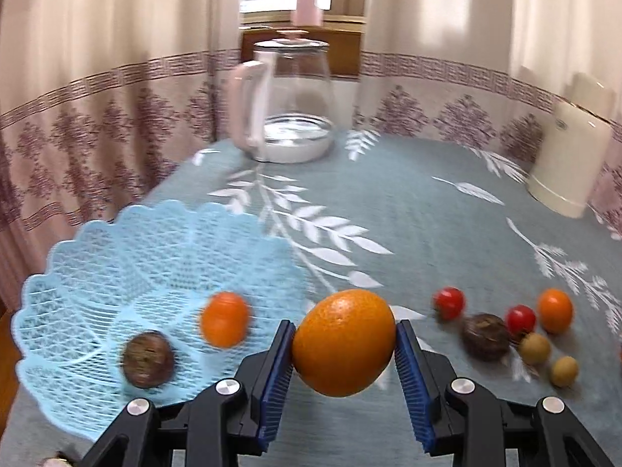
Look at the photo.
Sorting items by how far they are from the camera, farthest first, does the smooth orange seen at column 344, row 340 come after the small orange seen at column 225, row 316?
yes
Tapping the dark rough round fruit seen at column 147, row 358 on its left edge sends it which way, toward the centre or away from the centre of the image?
toward the centre
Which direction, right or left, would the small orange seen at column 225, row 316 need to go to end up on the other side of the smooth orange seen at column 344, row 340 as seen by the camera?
right
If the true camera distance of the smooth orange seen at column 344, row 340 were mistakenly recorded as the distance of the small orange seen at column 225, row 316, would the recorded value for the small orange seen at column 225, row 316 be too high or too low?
too low
